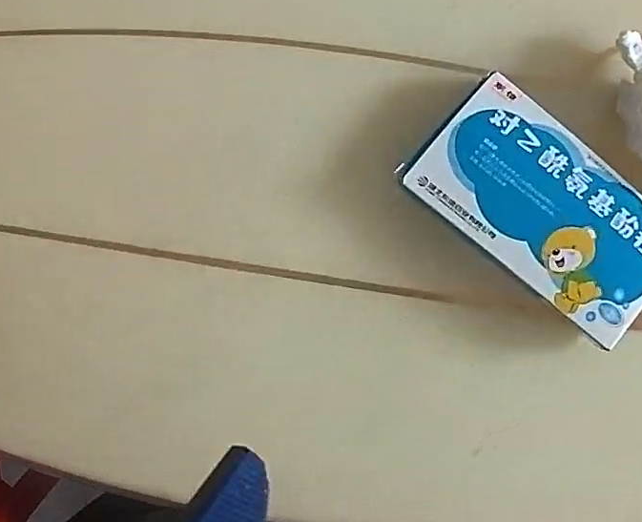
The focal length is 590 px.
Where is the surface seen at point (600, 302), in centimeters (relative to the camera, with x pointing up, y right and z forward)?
(-1.6, 11.1, 21.5)

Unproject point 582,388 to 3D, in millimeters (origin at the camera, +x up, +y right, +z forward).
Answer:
(-58, 116, 240)

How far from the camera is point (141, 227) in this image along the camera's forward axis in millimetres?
266

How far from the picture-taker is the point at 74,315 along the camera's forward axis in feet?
0.89

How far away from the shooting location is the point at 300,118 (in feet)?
0.83

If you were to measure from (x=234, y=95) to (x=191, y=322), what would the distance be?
4.02 inches

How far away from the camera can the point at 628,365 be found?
0.775ft

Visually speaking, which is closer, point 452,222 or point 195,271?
point 452,222

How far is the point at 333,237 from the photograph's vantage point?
0.831 ft

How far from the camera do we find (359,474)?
0.26m

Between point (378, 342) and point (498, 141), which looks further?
point (378, 342)

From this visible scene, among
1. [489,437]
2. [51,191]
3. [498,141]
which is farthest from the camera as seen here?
[51,191]

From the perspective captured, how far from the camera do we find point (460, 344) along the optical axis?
247mm

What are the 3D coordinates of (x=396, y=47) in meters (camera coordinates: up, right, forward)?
(0.095, 0.030, 0.248)

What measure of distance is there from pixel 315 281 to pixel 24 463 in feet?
0.66

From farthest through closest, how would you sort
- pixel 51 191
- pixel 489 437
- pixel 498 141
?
pixel 51 191 > pixel 489 437 > pixel 498 141

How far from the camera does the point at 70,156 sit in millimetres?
271

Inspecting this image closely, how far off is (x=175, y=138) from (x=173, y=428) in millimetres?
132

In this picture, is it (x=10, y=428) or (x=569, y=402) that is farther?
(x=10, y=428)

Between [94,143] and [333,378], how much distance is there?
0.16 metres

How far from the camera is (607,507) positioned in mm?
239

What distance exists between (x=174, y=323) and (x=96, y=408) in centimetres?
6.3

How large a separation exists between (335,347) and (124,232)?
0.371 ft
